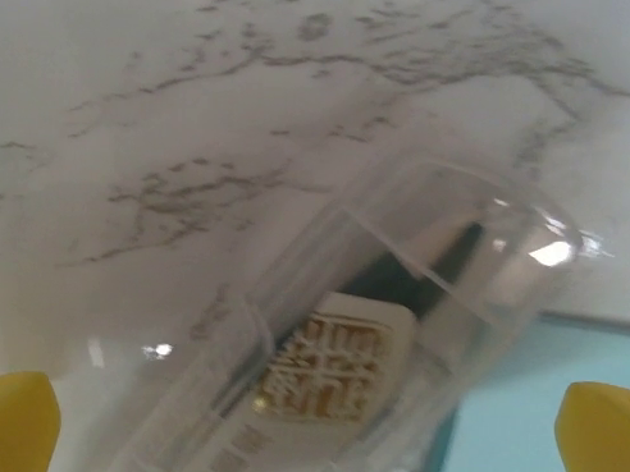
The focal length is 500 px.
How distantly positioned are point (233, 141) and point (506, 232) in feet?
0.181

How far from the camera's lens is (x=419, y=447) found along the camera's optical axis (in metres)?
0.112

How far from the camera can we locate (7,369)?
0.093m

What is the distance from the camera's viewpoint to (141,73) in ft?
0.267

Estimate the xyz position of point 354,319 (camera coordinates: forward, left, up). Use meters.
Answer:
(0.091, -0.007, -0.015)

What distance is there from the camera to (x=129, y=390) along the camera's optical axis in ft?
0.321

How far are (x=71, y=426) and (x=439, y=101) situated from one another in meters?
0.095

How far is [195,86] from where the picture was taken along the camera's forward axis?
83mm

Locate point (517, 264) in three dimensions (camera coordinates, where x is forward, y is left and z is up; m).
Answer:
(0.102, -0.041, -0.006)

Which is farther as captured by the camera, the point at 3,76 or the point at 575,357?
the point at 575,357

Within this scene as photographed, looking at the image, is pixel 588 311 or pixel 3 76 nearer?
pixel 3 76

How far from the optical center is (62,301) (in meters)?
0.091

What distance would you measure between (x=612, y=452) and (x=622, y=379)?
0.133ft

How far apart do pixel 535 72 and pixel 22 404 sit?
107mm

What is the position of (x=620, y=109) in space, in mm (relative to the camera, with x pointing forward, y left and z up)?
(95, -57, 24)

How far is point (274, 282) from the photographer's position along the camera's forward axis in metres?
0.095

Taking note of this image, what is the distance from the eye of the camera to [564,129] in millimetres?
95

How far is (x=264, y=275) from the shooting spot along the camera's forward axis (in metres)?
0.095

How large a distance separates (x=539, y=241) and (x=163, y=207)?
2.87 inches

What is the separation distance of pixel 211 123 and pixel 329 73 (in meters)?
0.022
